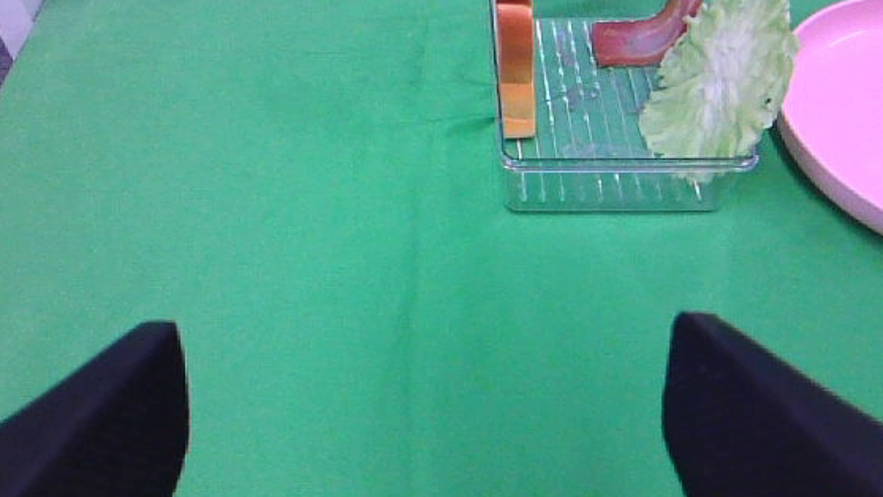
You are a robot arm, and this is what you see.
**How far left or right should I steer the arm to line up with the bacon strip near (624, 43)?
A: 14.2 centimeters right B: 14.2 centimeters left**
A

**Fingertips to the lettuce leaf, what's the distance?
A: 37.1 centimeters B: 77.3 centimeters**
A

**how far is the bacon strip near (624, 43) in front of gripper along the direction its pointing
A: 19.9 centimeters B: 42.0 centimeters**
B

